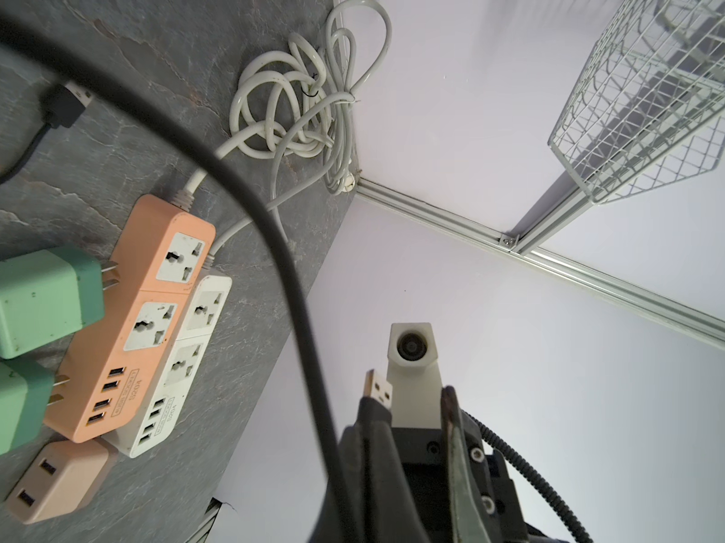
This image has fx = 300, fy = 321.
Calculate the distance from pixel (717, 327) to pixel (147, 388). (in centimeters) 100.2 centimeters
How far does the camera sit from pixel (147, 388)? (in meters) 0.251 meters
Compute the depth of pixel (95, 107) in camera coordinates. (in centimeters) 16.3 centimeters
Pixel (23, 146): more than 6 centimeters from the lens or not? yes
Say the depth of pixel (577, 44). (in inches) 12.9 inches
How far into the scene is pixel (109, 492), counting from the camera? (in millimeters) 291 millimeters
